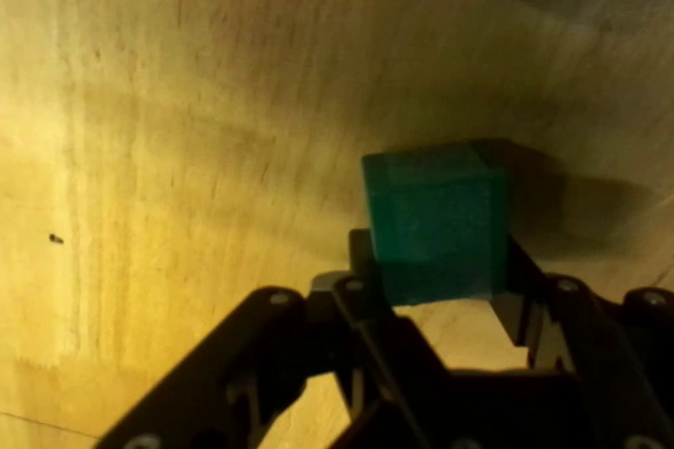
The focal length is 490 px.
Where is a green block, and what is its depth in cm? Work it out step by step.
Pixel: (441, 225)
Edge pixels: (371, 232), (508, 218)
Span in pixels = √((508 − 371)² + (232 − 218)²) = 138 px
True span ≈ 3.9 cm
Distance = focal length × true span / span in pixels = 490 × 3.9 / 138 = 13.8 cm
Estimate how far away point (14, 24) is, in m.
0.164
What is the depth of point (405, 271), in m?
0.143
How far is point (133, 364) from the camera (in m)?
0.251
